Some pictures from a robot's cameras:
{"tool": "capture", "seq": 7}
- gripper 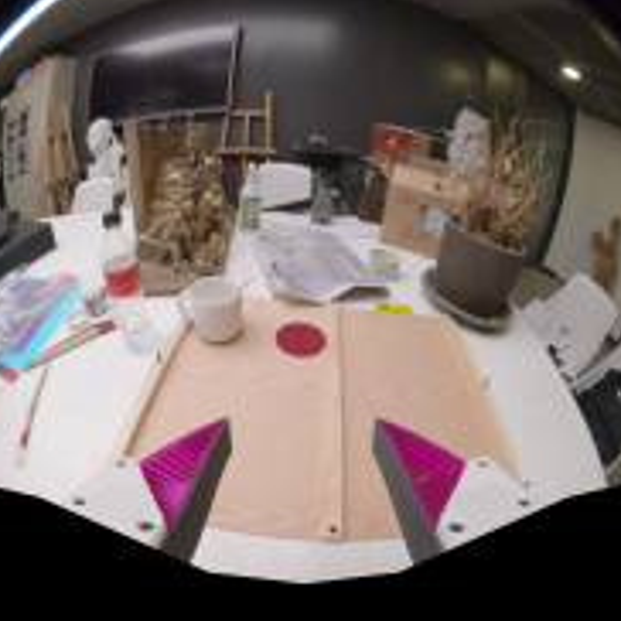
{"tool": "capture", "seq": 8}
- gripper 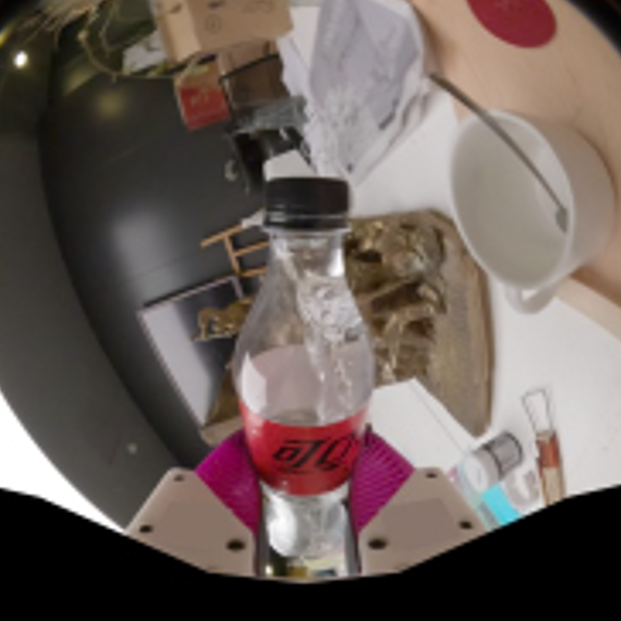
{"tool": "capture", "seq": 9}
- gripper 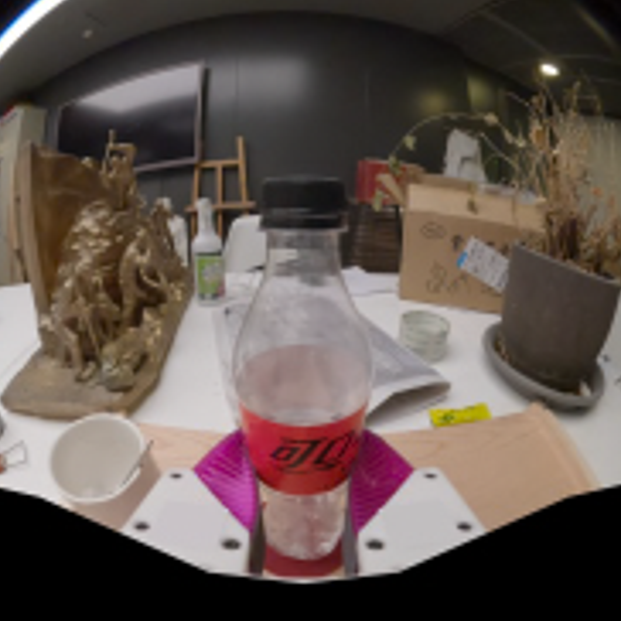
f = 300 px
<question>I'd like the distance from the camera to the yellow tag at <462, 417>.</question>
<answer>30.9cm</answer>
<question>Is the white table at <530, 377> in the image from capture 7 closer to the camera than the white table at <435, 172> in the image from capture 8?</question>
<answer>nope</answer>
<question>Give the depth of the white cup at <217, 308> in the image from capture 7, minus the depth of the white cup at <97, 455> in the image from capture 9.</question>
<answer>26.3cm</answer>
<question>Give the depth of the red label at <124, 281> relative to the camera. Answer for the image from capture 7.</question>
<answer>37.8cm</answer>
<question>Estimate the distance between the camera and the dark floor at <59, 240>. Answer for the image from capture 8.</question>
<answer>186.2cm</answer>
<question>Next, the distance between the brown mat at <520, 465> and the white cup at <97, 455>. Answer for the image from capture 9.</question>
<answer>42.2cm</answer>
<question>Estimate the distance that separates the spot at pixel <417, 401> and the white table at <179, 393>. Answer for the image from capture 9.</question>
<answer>31.1cm</answer>
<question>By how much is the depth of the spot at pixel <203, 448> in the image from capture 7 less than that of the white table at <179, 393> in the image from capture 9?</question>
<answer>24.0cm</answer>
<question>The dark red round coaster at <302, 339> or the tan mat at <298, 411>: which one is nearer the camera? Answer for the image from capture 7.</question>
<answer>the tan mat</answer>
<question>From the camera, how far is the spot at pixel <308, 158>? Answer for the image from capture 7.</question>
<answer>218.1cm</answer>
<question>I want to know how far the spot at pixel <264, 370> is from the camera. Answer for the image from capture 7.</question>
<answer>46.3cm</answer>
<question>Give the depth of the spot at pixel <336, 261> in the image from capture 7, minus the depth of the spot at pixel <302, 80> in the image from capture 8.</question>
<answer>24.4cm</answer>
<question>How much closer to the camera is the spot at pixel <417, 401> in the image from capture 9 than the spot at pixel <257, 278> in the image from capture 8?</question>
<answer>190.3cm</answer>
